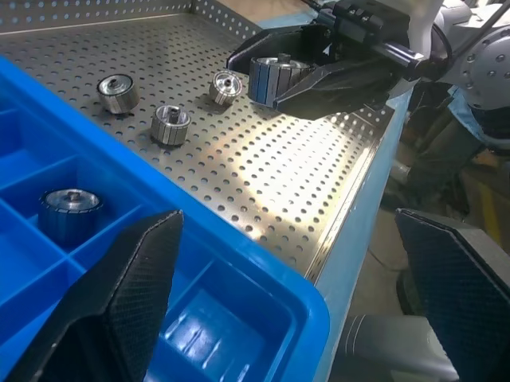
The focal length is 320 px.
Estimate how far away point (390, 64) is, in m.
0.177
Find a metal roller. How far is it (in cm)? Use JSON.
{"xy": [273, 76], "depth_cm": 15.4}
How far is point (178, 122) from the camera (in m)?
0.296
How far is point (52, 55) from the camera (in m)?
0.328
